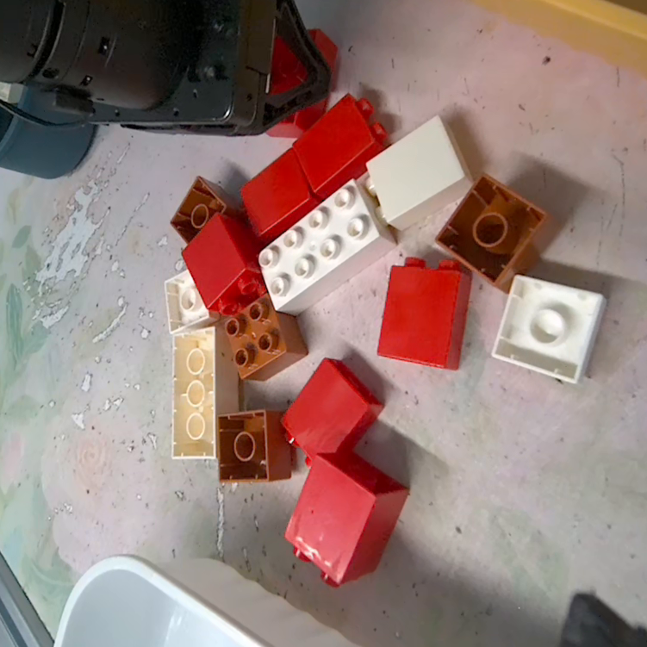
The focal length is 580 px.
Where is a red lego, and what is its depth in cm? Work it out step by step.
Pixel: (426, 304)
Edges: (385, 304), (466, 317)
Apparent span = √((466 - 385)² + (317 - 304)²) = 82 px
Physical span ≈ 3.4 cm
Depth = focal length × physical span / apparent span = 580 × 3.4 / 82 = 24.0 cm
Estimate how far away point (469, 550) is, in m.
0.237
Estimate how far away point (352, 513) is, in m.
0.236
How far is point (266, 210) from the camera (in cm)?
31.0
